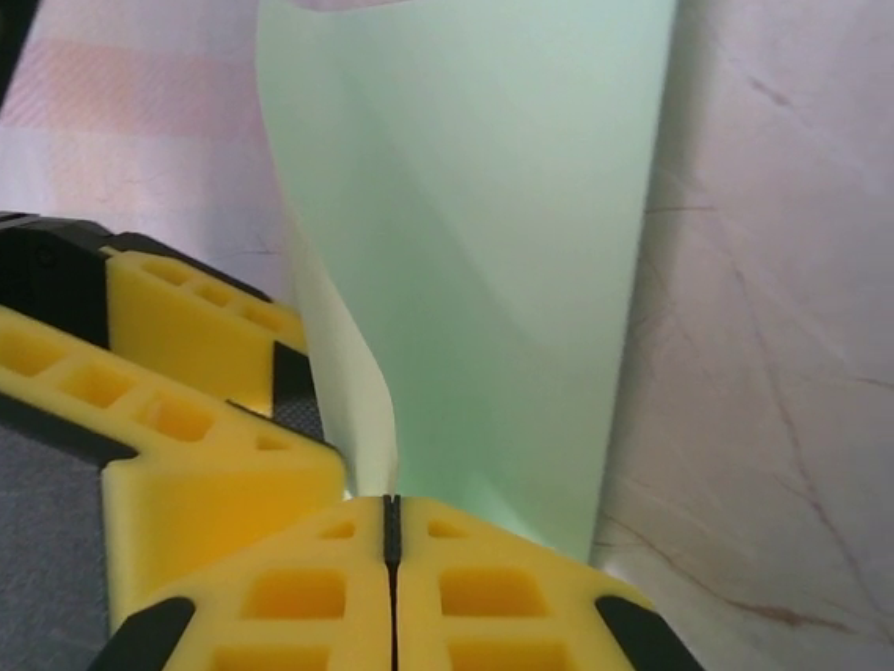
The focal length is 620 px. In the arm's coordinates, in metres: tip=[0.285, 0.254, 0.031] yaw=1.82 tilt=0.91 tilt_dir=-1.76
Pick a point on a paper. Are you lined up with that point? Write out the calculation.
Paper: at (462, 134)
Going straight down, the gripper lands at: (491, 487)
Offset right in the image ≈ -0.006 m
Offset up in the image ≈ 0.060 m
Image right, in the arm's axes = (cos(yaw), sin(yaw)) = (cos(1.82), sin(1.82)) = (-0.247, 0.969)
Image up, in the arm's axes = (-sin(yaw), cos(yaw)) = (-0.969, -0.247)
Move = offset right × image right + offset up × image up = -0.006 × (-0.247, 0.969) + 0.060 × (-0.969, -0.247) = (-0.057, -0.021) m
Goal = tip + move = (0.285, 0.254) + (-0.057, -0.021) = (0.228, 0.233) m
Distance to move = √((-0.057)² + (-0.021)²) = 0.061 m
Lined up (within 0.02 m)? 0.061 ≥ 0.02, so no
